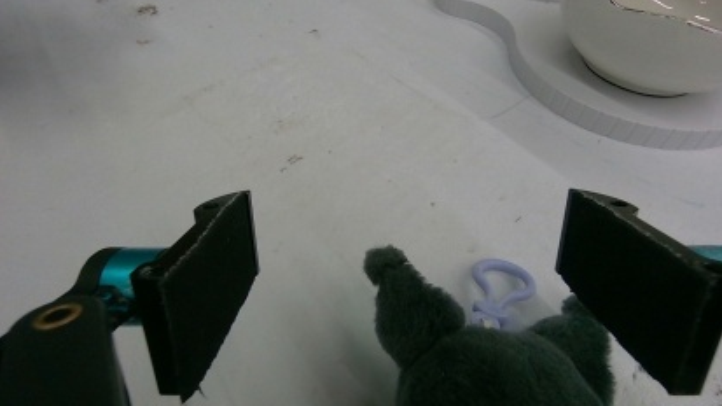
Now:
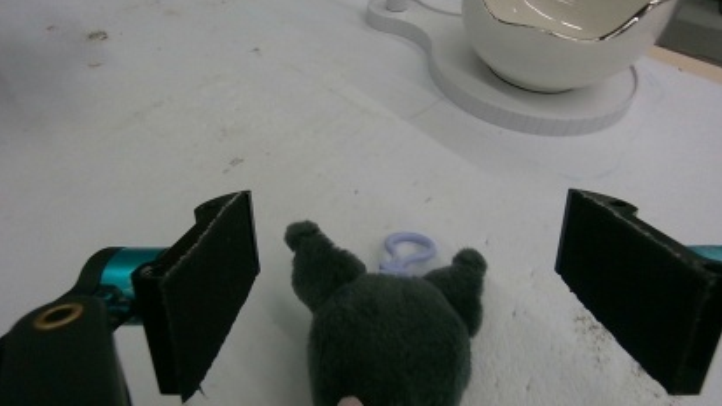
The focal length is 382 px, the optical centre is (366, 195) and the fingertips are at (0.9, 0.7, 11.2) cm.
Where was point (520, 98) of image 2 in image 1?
[623, 101]
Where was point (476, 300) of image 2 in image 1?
[605, 366]
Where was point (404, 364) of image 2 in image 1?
out of view
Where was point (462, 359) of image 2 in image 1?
out of view
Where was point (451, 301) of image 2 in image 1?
[580, 370]
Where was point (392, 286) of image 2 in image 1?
[515, 352]
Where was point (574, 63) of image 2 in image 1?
[695, 61]
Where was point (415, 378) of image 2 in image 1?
out of view
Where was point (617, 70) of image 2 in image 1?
out of view
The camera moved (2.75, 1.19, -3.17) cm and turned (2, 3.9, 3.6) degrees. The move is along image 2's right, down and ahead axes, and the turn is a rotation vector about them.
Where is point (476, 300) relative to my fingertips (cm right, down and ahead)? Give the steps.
Same point in image 1: (605, 366)
Lens distortion: small
Without the rotation = (605, 366) rotated by (-2, -3.9, -3.6) degrees = (584, 361)
Parallax in x = 584 - 476 = 108 px
Pixels from centre = 584 - 366 = 218 px
Depth = (focal length * move right - pixels from centre * move ahead) / parallax = (382 * 2.75 - 218 * (-3.17)) / 108 = (1050.5 - (-691.06)) / 108 = 1741.56 / 108 = 16.1 cm
Right of the camera = (x - centre x) * depth / focal length = (476 - 366) * 16.1 / 382 = 4.6 cm
Down from the camera = (y - centre y) * depth / focal length = (300 - 195) * 16.1 / 382 = 4.4 cm
Offset = (right, down, depth) - fingertips = (4.6, 4.4, 16.1) - (0.9, 0.7, 11.2) = (3.7, 3.7, 4.9) cm
Would closing now pinch that exact spot? no
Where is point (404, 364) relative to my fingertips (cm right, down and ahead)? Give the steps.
Same point in image 1: out of view, so can't triangulate
Estimated depth ≈ 11.9 cm
Right of the camera = (x - centre x) * depth / focal length = (404 - 366) * 11.9 / 382 = 1.2 cm
Down from the camera = (y - centre y) * depth / focal length = (364 - 195) * 11.9 / 382 = 5.3 cm
Offset = (right, down, depth) - fingertips = (1.2, 5.3, 11.9) - (0.9, 0.7, 11.2) = (0.3, 4.6, 0.7) cm
Would closing now pinch that exact spot? no
